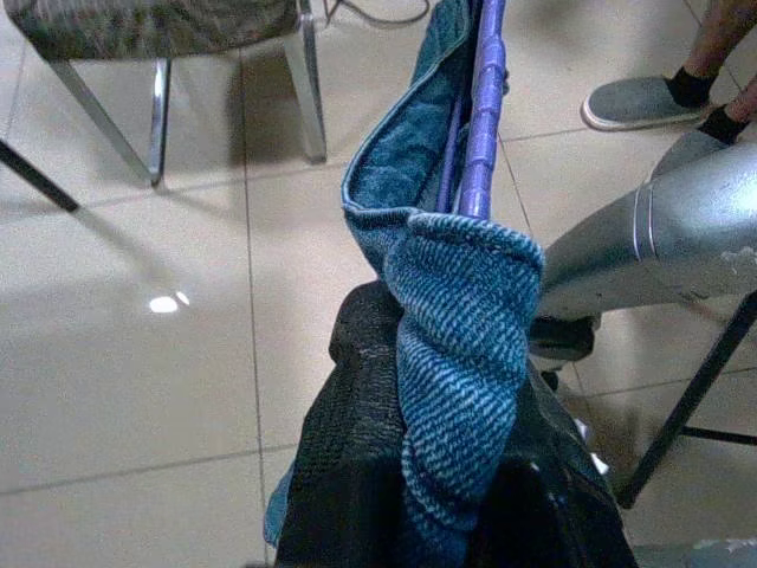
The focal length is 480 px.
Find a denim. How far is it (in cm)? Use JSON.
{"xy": [464, 275], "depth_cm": 5.7}
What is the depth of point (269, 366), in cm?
86.8
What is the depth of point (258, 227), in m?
0.98
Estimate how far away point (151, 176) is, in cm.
100.0
